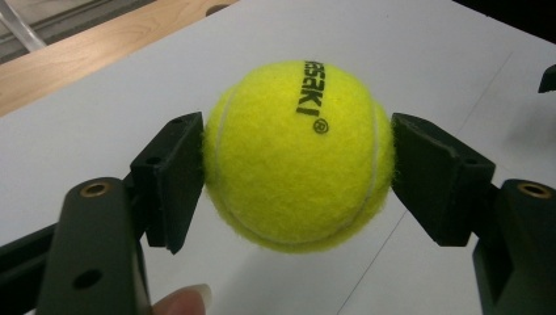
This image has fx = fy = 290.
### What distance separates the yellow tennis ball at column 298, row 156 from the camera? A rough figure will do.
approx. 9 centimeters

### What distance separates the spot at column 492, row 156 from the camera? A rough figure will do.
approx. 26 centimeters

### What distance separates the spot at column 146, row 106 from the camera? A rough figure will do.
approx. 26 centimeters

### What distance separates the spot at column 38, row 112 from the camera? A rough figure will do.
approx. 25 centimeters

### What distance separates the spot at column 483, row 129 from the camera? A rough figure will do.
approx. 28 centimeters

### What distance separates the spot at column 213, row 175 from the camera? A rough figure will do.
approx. 10 centimeters

